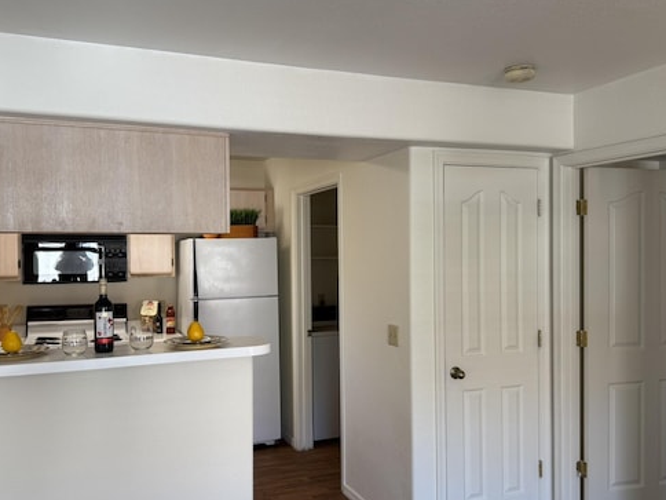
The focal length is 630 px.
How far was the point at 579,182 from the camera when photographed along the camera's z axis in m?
3.46

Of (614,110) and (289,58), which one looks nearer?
(289,58)

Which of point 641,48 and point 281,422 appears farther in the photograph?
point 281,422

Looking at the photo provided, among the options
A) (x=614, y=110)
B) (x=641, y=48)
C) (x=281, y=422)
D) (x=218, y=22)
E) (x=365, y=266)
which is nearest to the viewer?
(x=218, y=22)

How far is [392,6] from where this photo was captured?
208 cm

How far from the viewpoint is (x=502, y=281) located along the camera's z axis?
134 inches

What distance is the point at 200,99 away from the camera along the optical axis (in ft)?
8.41

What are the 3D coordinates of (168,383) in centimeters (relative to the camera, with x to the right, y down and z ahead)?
(-68, 56, 258)

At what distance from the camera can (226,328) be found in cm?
472

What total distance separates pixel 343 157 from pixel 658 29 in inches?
63.7

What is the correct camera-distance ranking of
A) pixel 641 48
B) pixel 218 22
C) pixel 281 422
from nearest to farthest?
pixel 218 22
pixel 641 48
pixel 281 422

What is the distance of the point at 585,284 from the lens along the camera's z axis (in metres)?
3.45

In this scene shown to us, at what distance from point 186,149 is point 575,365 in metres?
2.36

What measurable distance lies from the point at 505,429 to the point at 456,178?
4.52 ft

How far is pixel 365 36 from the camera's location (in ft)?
7.76

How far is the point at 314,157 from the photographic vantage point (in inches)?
136

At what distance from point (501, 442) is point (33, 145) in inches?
107

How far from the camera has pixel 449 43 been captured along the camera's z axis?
8.10ft

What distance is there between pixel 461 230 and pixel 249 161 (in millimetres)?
2684

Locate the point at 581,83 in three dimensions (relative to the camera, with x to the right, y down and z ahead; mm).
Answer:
(1208, -811, 3126)

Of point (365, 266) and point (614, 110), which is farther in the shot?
point (365, 266)

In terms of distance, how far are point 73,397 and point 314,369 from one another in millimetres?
2656

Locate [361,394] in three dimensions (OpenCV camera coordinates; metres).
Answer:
(0.17, 0.87, 3.76)
